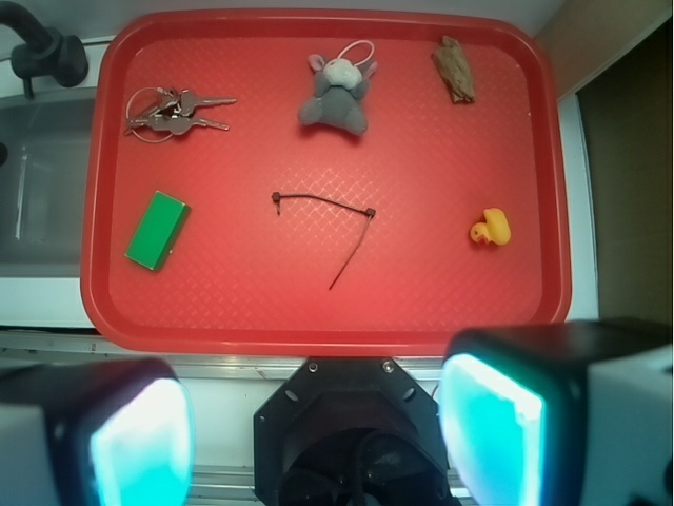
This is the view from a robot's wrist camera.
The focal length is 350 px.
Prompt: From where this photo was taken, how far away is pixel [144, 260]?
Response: 291 mm

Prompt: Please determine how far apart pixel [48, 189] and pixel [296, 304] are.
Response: 261 mm

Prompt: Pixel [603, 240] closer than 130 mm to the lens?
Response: nope

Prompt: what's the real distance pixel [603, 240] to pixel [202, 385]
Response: 388 mm

